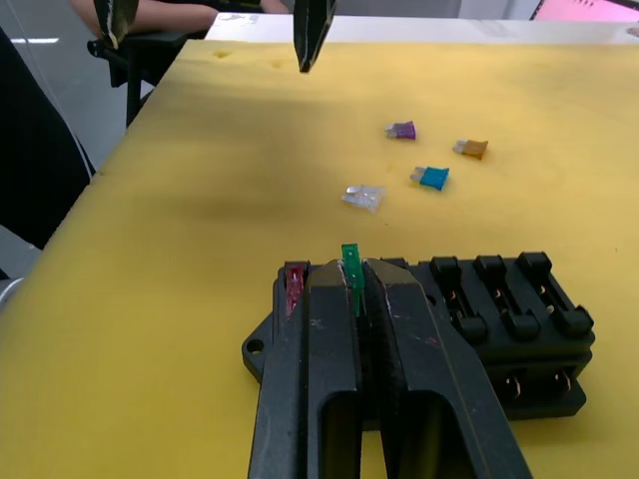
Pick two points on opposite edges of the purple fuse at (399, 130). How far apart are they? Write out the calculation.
Actual size: about 1.9 cm
Edge pixels: (385, 130), (414, 130)
Size in pixels = 414 - 385 = 29 px
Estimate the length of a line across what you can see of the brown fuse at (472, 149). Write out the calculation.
Actual size: about 1.9 cm
Edge pixels: (454, 148), (485, 150)
Size in pixels = sqrt((485 - 454)^2 + (150 - 148)^2) = 31 px
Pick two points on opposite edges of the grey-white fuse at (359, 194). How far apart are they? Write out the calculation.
Actual size: about 2.0 cm
Edge pixels: (345, 190), (381, 201)
Size in pixels = sqrt((381 - 345)^2 + (201 - 190)^2) = 38 px
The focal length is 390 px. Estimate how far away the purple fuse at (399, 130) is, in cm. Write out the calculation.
Distance = focal length * actual size / size in pixels = 390 * 1.9 / 29 = 25.6 cm
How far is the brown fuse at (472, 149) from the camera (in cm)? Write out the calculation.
Distance = focal length * actual size / size in pixels = 390 * 1.9 / 31 = 23.9 cm
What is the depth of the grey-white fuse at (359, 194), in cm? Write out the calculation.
Distance = focal length * actual size / size in pixels = 390 * 2.0 / 38 = 20.5 cm
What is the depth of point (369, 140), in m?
0.255
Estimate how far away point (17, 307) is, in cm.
14.0
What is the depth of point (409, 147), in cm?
25.0
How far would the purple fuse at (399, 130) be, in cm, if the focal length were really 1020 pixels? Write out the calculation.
Distance = focal length * actual size / size in pixels = 1020 * 1.9 / 29 = 66.8 cm
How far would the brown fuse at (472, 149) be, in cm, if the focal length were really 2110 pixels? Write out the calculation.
Distance = focal length * actual size / size in pixels = 2110 * 1.9 / 31 = 129.3 cm
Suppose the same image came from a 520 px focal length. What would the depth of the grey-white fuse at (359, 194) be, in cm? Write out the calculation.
Distance = focal length * actual size / size in pixels = 520 * 2.0 / 38 = 27.4 cm
